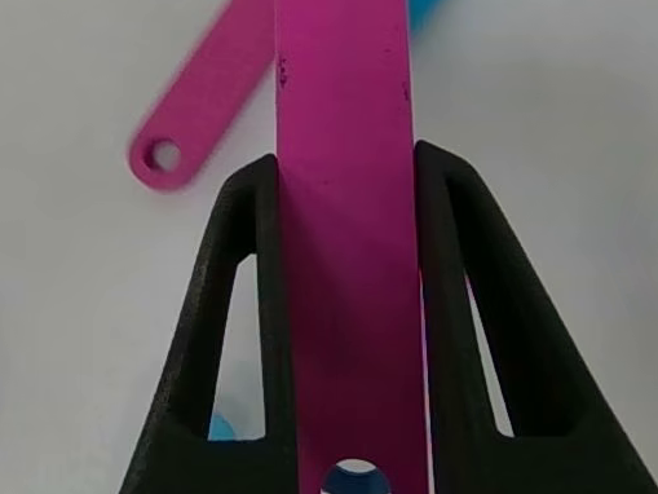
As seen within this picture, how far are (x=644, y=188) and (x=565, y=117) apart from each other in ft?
0.08

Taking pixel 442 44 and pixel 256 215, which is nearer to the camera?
pixel 256 215

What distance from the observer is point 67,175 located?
21.2 cm

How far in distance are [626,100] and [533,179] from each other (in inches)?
1.19

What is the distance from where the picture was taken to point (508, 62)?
211 mm

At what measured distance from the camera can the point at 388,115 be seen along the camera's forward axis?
141 millimetres

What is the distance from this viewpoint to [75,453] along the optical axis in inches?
7.85

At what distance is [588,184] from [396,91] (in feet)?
0.27

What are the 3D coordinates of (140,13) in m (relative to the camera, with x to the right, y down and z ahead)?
(-0.050, -0.062, 0.219)

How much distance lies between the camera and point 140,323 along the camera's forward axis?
0.20m

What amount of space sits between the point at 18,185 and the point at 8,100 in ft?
0.08

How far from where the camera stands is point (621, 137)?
20.6cm

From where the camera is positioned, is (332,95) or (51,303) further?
(51,303)

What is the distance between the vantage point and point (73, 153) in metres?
0.21

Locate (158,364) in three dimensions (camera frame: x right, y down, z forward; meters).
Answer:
(-0.041, 0.028, 0.202)

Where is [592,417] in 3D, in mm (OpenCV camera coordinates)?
(30, 19, 99)

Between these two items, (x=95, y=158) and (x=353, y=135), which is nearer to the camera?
(x=353, y=135)

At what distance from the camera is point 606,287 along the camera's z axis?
199 millimetres

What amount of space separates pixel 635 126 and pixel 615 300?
0.141 feet

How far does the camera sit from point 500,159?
206 mm

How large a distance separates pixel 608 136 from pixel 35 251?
144 millimetres
